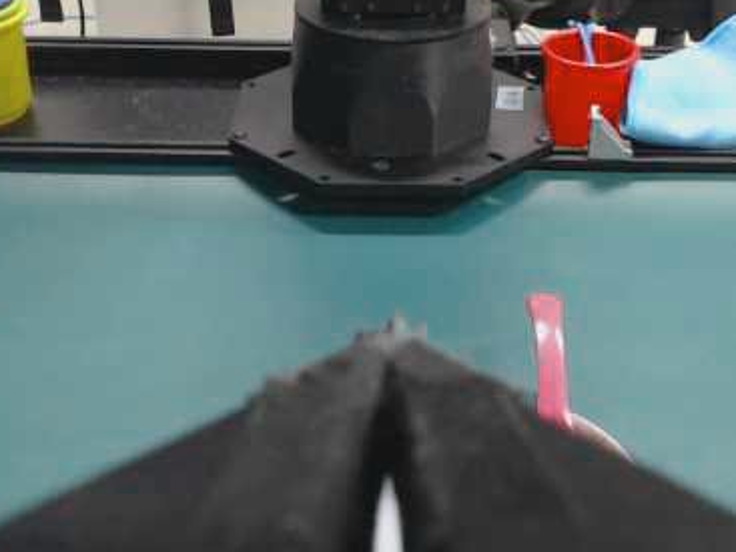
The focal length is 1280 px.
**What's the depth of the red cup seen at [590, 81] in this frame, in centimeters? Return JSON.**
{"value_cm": 80}

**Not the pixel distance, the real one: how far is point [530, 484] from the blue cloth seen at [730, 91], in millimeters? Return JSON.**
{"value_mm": 810}

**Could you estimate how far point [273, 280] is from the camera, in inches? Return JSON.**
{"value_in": 26}

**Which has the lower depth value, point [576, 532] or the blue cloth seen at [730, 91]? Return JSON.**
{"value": "point [576, 532]"}

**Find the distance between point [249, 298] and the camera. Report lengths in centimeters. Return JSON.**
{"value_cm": 65}

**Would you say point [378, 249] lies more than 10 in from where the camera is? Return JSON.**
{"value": true}

